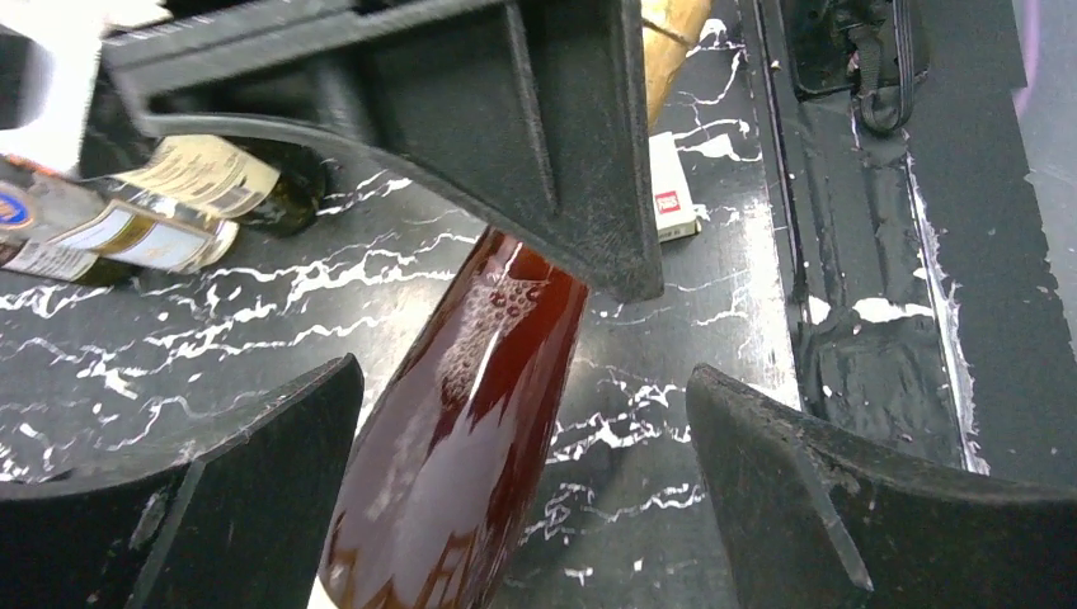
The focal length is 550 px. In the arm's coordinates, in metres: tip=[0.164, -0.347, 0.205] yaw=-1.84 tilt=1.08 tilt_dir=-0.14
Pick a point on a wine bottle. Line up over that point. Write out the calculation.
Wine bottle: pixel (34, 259)
Where the gripper would land: (529, 377)
Offset right in the picture ≈ -0.371 m
Offset up in the picture ≈ 0.090 m
Picture right, in the arm's axes = (cos(yaw), sin(yaw)) = (cos(-1.84), sin(-1.84)) = (-0.266, -0.964)
Picture up, in the arm's axes = (-sin(yaw), cos(yaw)) = (0.964, -0.266)
Move = offset right · picture right + offset up · picture up = -0.371 · (-0.266, -0.964) + 0.090 · (0.964, -0.266) = (0.185, 0.334) m
Goal = tip + move = (0.164, -0.347) + (0.185, 0.334) = (0.349, -0.013) m
Length of the move = √(0.185² + 0.334²) = 0.382 m
Lined up already (within 0.02 m)? 0.382 ≥ 0.02, so no
